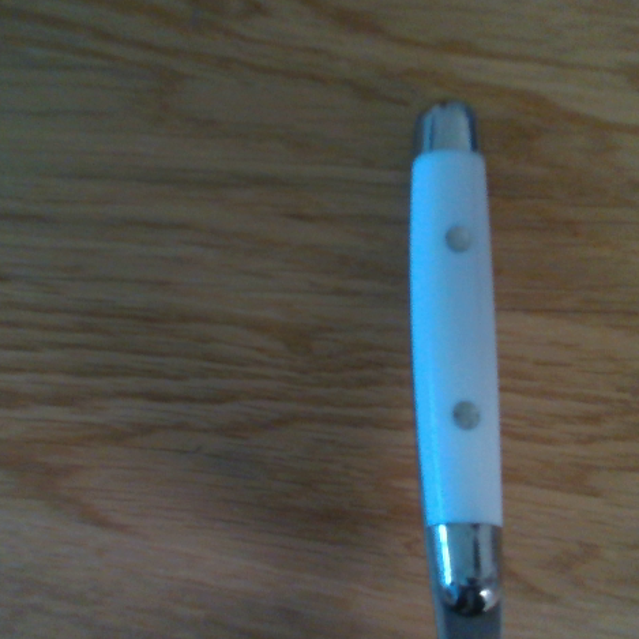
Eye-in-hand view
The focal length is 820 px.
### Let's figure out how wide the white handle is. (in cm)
1.5 centimetres.

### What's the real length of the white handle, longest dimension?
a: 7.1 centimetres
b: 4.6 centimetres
a

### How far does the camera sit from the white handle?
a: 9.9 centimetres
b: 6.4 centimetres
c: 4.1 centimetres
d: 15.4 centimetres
d

